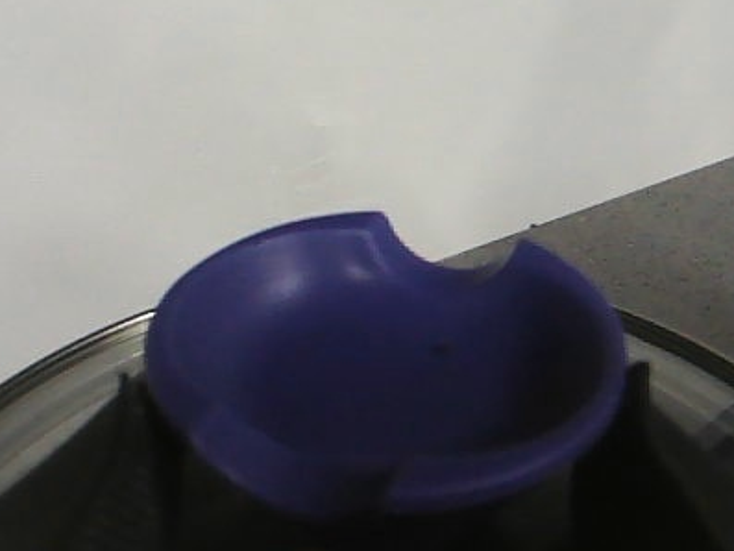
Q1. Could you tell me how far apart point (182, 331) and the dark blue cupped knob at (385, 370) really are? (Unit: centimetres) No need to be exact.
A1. 3 centimetres

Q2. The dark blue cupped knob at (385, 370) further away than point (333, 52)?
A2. no

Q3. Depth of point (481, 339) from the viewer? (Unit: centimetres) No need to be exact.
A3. 12 centimetres

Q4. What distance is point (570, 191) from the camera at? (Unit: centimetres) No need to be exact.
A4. 54 centimetres

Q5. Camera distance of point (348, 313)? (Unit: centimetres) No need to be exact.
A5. 12 centimetres

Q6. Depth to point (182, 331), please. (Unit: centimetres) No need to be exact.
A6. 11 centimetres

